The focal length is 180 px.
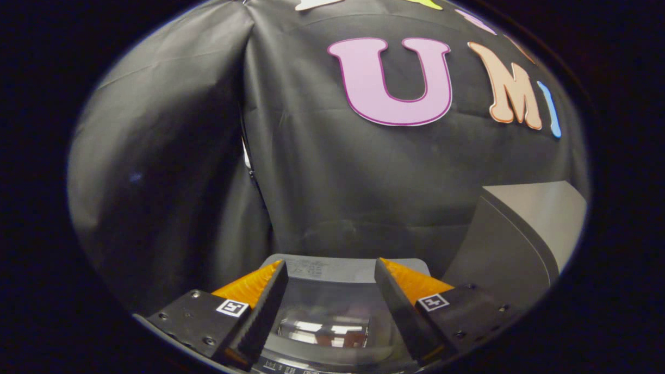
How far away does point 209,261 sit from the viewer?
0.305m

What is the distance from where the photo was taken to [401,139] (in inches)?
10.78

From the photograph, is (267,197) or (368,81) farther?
(267,197)

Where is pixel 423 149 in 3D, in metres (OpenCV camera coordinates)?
(0.154, -0.073, 0.267)

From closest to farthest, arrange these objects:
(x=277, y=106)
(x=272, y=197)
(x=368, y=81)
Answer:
(x=368, y=81) → (x=277, y=106) → (x=272, y=197)

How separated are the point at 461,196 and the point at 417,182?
102mm

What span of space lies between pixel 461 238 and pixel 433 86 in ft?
1.167

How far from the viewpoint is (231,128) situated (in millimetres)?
312

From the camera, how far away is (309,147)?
0.311 meters

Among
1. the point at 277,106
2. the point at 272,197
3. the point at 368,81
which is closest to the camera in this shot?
the point at 368,81

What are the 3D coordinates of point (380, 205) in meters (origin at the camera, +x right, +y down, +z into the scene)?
(0.088, 0.039, 0.318)

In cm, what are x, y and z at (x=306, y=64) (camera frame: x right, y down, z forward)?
(-4.6, -25.6, 24.7)

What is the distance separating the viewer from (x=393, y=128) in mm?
272

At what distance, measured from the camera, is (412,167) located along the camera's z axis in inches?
11.10

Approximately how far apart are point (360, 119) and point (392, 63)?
0.135 m

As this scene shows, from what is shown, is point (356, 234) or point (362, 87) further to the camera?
point (356, 234)

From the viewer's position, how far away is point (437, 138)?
0.252 metres

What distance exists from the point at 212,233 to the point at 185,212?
9.3 centimetres

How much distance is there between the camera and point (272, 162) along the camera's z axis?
1.072 feet

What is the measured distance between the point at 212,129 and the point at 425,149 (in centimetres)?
40.0

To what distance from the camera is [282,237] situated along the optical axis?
39.3 centimetres

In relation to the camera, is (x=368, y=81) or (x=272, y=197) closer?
(x=368, y=81)

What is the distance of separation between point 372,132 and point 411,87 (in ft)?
0.378
